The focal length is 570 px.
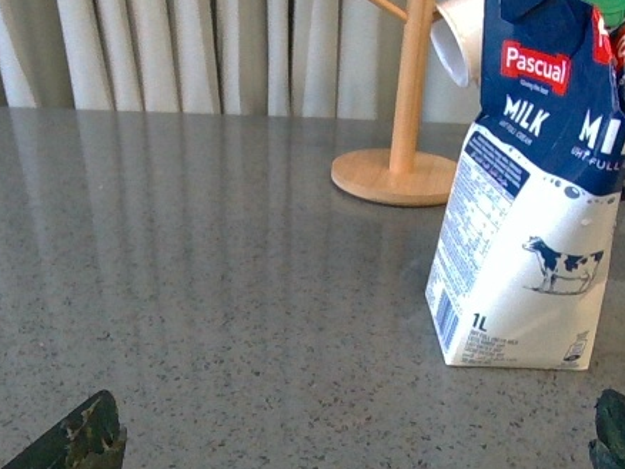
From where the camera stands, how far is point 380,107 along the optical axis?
2.483 feet

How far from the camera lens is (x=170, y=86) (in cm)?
73.5

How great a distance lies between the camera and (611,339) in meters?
0.325

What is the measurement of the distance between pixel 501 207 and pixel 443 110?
1.693 feet

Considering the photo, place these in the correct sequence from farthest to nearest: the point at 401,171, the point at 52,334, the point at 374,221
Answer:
the point at 401,171 > the point at 374,221 > the point at 52,334

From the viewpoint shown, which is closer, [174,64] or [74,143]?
[74,143]

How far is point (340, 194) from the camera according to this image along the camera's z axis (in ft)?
1.693

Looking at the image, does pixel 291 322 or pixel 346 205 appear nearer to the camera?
pixel 291 322

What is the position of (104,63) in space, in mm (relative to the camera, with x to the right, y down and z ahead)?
(-264, -217, 732)

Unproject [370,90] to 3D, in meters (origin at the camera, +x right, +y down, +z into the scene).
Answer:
(0.072, -0.180, 0.735)

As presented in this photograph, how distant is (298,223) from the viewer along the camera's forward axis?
0.456m

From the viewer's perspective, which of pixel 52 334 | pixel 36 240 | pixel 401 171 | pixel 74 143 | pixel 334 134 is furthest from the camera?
pixel 334 134

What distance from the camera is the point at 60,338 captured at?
29.7 cm

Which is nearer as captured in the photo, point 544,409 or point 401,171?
point 544,409

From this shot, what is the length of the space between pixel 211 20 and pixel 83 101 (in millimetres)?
202

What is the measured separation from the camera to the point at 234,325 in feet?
1.042

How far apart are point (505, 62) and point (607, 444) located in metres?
0.210

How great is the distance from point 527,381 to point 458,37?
0.920 ft

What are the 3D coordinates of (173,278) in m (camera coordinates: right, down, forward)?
(-0.090, 0.029, 0.364)

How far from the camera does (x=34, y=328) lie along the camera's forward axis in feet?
0.997

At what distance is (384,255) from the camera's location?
0.409m

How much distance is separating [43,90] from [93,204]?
15.01 inches

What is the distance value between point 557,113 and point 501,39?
48 mm
